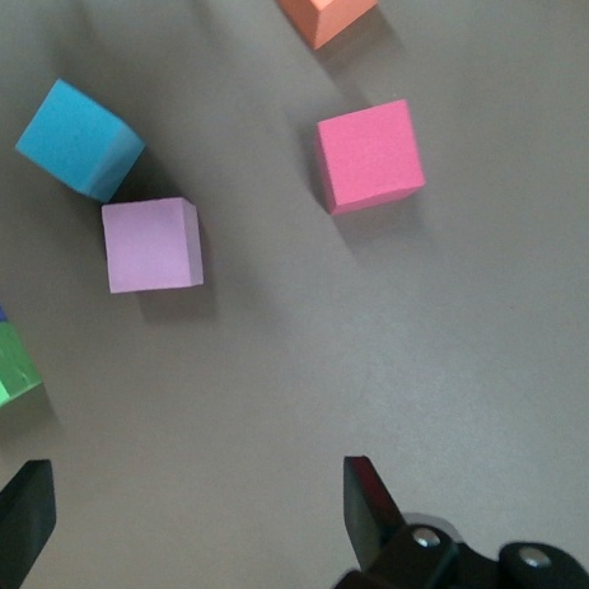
Question: Does a 0.11 metres opening suffice to grasp the blue block near <78, 140> across its width?
Answer: yes

